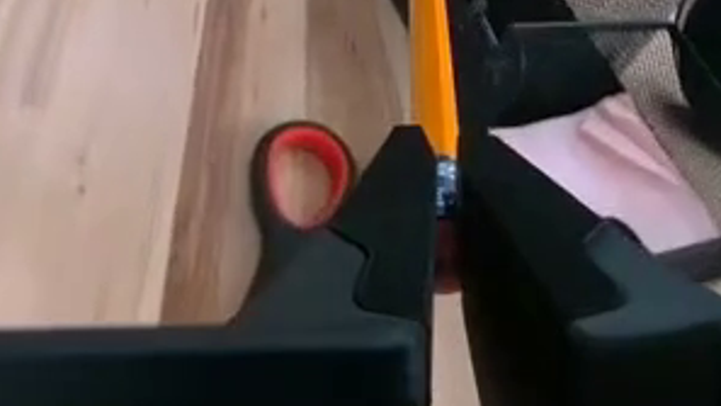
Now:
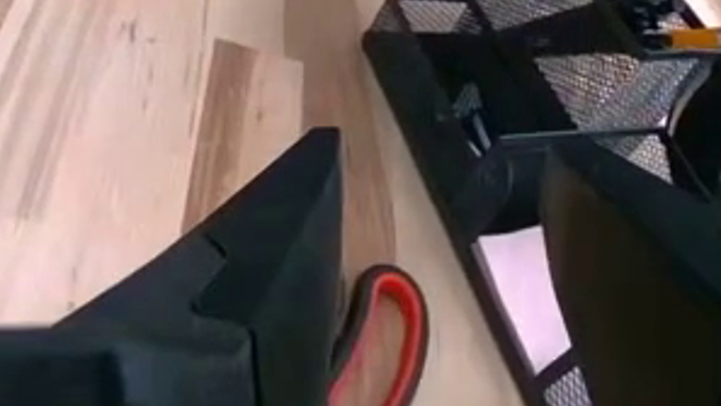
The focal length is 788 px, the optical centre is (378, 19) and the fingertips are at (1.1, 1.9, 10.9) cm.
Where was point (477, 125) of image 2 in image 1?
[484, 24]
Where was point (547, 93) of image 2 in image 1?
out of view
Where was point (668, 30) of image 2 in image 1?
out of view
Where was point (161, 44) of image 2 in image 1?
out of view
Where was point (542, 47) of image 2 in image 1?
out of view
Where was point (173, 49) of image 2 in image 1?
out of view
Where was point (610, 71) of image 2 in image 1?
out of view
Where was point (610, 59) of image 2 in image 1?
out of view
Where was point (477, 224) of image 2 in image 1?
[485, 116]
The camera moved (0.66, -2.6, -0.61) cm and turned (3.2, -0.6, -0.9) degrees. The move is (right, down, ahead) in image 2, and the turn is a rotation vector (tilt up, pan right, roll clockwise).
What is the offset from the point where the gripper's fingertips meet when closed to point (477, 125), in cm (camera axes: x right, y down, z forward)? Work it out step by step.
In image 1: (484, 24)
Lens distortion: small
Corrected for the turn = (484, 24) rotated by (-3.2, 0.6, 0.9) degrees = (492, 70)
Parallax in y = 70 − 125 = -55 px
Pixels from centre = 70 − 19 = 51 px
Depth = (focal length × move down − pixels from centre × move ahead) / parallax = (788 × (-2.6) − 51 × (-0.61)) / (-55) = (-2048.8 − (-31.11)) / (-55) = -2017.69 / (-55) = 36.7 cm
Right of the camera = (x − centre x) × depth / focal length = (477 − 378) × 36.7 / 788 = 4.6 cm
Down from the camera = (y − centre y) × depth / focal length = (125 − 19) × 36.7 / 788 = 4.9 cm
From the fingertips = (right, down, depth) − fingertips = (4.6, 4.9, 36.7) − (1.1, 1.9, 10.9) = (3.5, 3.0, 25.8) cm
Would closing now pinch that exact spot? no
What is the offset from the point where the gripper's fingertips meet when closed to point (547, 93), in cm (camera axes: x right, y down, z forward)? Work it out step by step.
In image 1: out of view, so can't triangulate
Estimated depth ≈ 36.1 cm
Right of the camera = (x − centre x) × depth / focal length = (547 − 378) × 36.1 / 788 = 7.7 cm
Down from the camera = (y − centre y) × depth / focal length = (93 − 19) × 36.1 / 788 = 3.4 cm
From the fingertips = (right, down, depth) − fingertips = (7.7, 3.4, 36.1) − (1.1, 1.9, 10.9) = (6.6, 1.5, 25.2) cm
Would closing now pinch that exact spot? no
